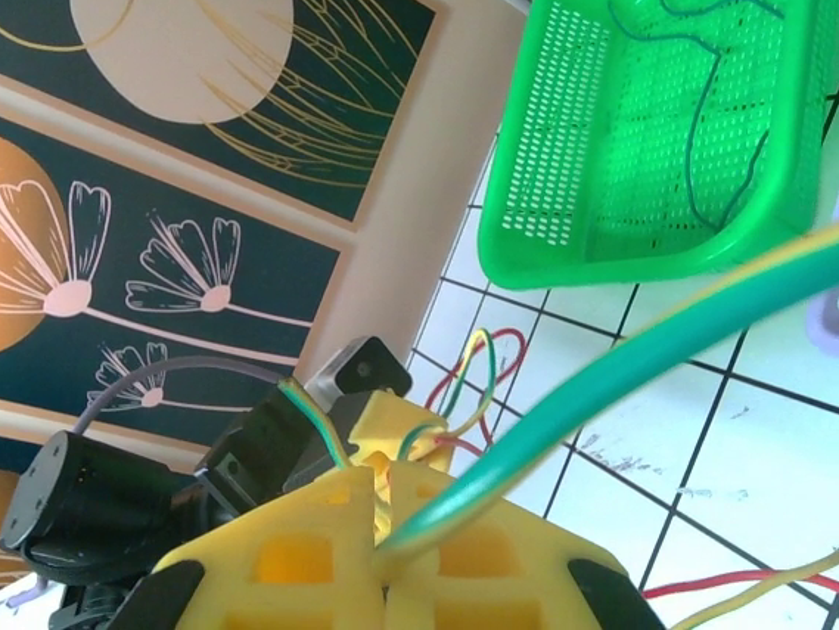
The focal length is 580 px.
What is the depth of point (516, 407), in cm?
55.8
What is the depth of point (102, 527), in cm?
27.4
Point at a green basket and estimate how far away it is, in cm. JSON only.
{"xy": [594, 201], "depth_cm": 54.7}
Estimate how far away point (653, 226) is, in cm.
48.1
